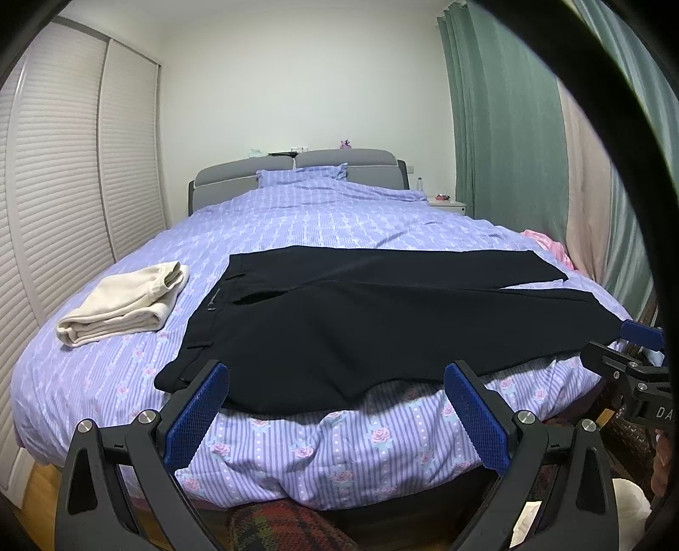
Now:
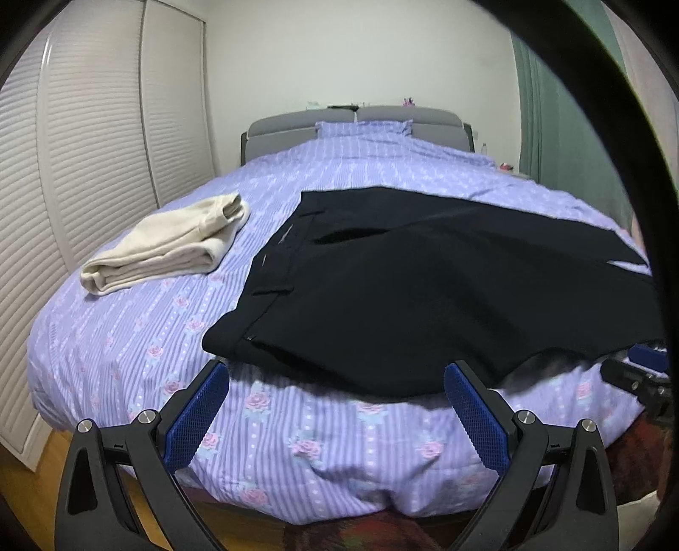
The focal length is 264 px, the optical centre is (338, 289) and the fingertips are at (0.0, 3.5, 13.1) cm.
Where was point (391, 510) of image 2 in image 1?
[289, 498]
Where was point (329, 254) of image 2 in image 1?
[242, 314]
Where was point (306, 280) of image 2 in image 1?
[222, 337]
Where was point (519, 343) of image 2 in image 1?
[365, 375]
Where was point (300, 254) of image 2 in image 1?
[221, 314]
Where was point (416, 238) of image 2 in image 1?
[305, 297]
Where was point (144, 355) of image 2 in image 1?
[116, 393]
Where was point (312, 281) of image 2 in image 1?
[226, 337]
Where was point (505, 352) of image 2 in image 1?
[355, 383]
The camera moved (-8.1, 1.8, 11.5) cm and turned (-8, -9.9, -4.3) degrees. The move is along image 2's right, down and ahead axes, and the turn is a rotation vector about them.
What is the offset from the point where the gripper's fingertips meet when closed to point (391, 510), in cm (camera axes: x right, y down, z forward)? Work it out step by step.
Match in image 1: (289, 498)
Lens distortion: large, but it has little effect on this depth
Corrected for the turn = (289, 498) rotated by (8, 9.9, 4.3) degrees = (325, 438)
Parallax in y = 438 - 510 = -72 px
Pixels from centre = 438 - 289 = 149 px
Depth = (focal length · move down - pixels from centre · move ahead) / parallax = (264 · 1.8 - 149 · 11.5) / (-72) = (475.2 - 1713.5) / (-72) = -1238.3 / (-72) = 17.2 cm
Right of the camera ≈ 4.9 cm
Down from the camera ≈ 20.2 cm
Offset = (right, down, depth) - fingertips = (4.9, 20.2, 17.2) - (0.0, 3.5, 13.1) = (4.9, 16.7, 4.1) cm
Between the fingers? no
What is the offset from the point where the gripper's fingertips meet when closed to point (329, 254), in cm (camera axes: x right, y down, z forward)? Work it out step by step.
Match in image 1: (242, 314)
Lens distortion: too large to triangulate
Depth ≈ 34.1 cm
Right of the camera = (x - centre x) · depth / focal length = (329 - 338) · 34.1 / 264 = -1.2 cm
Down from the camera = (y - centre y) · depth / focal length = (254 - 289) · 34.1 / 264 = -4.5 cm
Offset = (right, down, depth) - fingertips = (-1.2, -4.5, 34.1) - (0.0, 3.5, 13.1) = (-1.2, -8.0, 21.0) cm
Between the fingers? no
